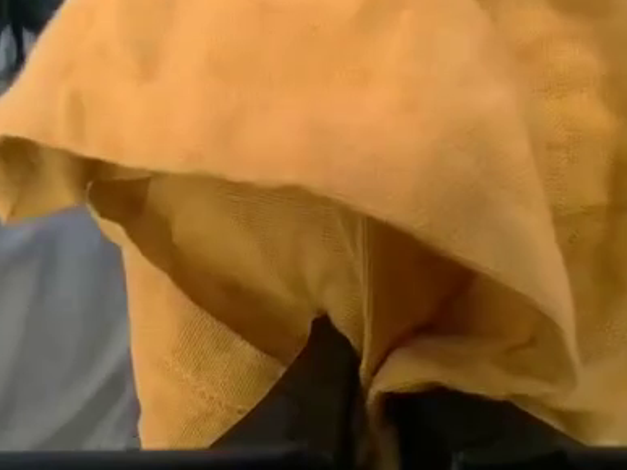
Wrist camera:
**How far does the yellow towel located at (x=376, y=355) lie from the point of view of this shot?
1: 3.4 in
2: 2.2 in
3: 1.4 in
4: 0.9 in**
1

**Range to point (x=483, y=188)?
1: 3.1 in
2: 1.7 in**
1

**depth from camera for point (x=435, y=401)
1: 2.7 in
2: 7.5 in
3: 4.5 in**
1

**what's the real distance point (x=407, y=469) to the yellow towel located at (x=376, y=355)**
0.7 in

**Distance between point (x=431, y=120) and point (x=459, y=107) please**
0.2 in

